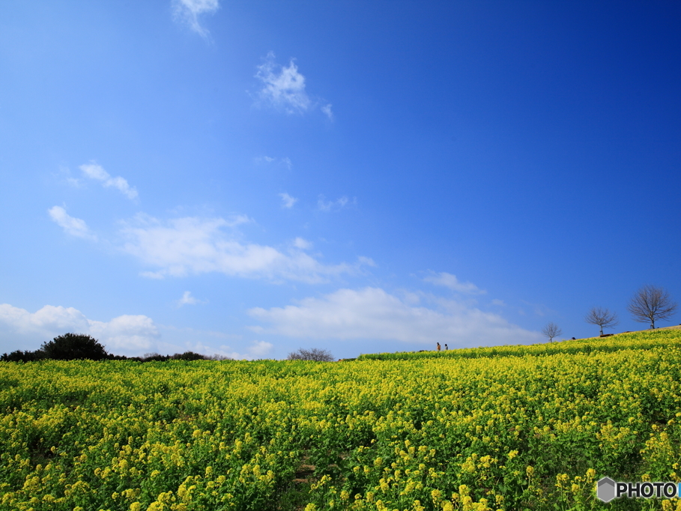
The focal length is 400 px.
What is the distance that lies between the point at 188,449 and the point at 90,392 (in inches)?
307

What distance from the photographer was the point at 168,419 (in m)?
10.8

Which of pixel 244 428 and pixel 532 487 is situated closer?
pixel 532 487

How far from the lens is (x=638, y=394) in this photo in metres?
9.18

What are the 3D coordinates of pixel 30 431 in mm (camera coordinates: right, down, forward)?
(-6936, 3949, 9030)

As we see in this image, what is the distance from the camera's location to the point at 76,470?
6494mm

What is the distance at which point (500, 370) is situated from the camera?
517 inches

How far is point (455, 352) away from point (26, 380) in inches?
912

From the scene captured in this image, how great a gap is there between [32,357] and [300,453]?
2574cm

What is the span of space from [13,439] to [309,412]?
6.23 metres

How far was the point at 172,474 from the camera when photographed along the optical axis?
6100 millimetres

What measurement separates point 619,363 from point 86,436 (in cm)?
1540

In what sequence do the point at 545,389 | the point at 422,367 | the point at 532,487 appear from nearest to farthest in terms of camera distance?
1. the point at 532,487
2. the point at 545,389
3. the point at 422,367

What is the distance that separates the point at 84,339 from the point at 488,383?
1062 inches

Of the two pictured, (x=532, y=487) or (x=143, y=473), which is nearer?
(x=532, y=487)

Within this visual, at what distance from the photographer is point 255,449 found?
7226 millimetres

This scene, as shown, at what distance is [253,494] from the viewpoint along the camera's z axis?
519 cm

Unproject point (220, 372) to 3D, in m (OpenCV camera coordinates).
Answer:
(-5.31, 5.20, 17.82)

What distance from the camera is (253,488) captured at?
17.1 feet

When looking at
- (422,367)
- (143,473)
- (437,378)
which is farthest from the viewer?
(422,367)

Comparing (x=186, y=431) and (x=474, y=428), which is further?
(x=186, y=431)

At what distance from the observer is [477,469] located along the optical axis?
5.71 metres

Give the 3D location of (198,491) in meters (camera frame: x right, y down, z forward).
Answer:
(-1.84, 3.06, 5.19)
